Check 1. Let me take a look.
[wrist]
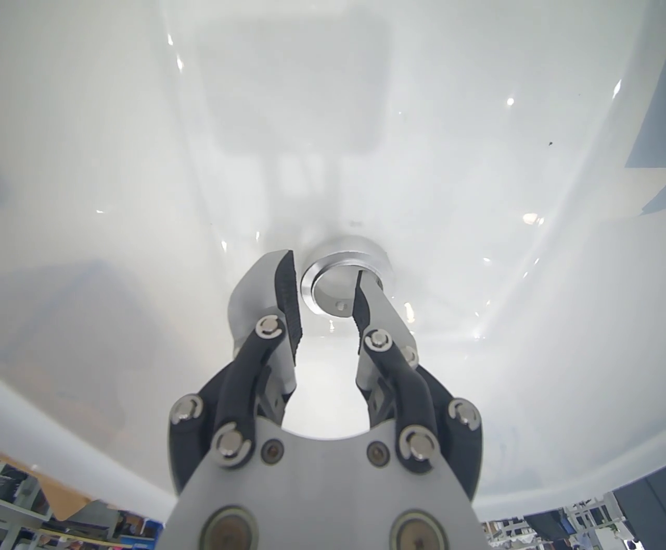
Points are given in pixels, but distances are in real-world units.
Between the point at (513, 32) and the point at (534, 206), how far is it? 0.071 metres.
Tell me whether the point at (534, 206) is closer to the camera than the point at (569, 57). No.
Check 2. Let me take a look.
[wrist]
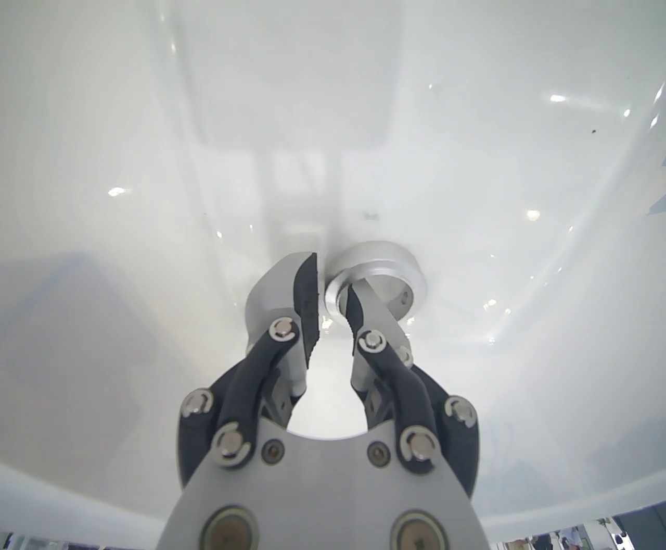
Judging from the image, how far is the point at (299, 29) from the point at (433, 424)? 0.114 metres.
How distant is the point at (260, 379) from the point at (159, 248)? 0.080 metres.
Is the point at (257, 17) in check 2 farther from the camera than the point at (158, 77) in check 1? No.
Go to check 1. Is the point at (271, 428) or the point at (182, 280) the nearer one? The point at (271, 428).
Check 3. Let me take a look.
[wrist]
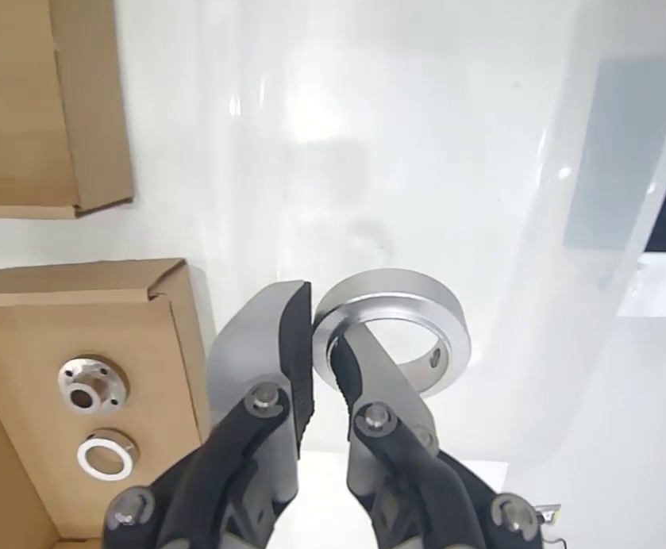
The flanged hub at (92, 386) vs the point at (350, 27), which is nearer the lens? The point at (350, 27).
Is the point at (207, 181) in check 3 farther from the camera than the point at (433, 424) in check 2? Yes.
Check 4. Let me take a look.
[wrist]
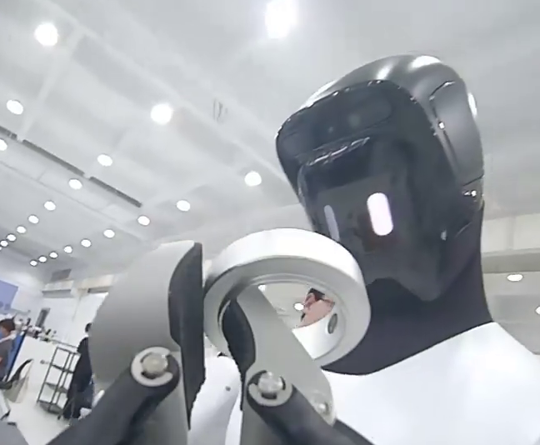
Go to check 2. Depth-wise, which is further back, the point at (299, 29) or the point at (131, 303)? The point at (131, 303).
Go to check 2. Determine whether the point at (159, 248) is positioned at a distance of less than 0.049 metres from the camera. No.
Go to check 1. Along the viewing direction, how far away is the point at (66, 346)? 0.105 metres.
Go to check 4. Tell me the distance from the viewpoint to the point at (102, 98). 6.198 metres.
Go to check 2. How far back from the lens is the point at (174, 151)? 0.086 metres.
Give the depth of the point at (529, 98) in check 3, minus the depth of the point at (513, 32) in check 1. 0.173 metres.
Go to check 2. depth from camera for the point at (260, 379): 0.074 metres.
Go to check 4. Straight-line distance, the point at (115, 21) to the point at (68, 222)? 4.192 metres.
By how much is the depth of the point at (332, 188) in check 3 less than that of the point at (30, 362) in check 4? 4.797 metres.
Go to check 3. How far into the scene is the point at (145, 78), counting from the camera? 0.240 metres.
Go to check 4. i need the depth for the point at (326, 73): 5.507 metres.
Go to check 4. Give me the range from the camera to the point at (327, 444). 0.074 metres.
